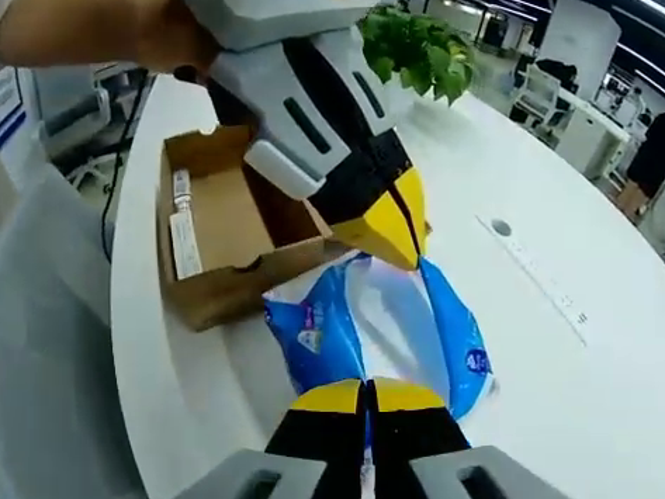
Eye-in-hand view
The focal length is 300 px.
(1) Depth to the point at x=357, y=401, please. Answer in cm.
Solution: Roughly 9.0 cm from the viewpoint.
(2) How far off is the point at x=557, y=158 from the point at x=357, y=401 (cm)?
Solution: I get 101.2 cm.
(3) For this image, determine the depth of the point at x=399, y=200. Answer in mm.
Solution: It's 136 mm away.
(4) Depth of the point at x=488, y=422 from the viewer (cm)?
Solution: 24.1 cm or so.
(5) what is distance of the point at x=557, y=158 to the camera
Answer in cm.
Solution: Its depth is about 72.0 cm.
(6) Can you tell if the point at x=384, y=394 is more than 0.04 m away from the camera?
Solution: yes
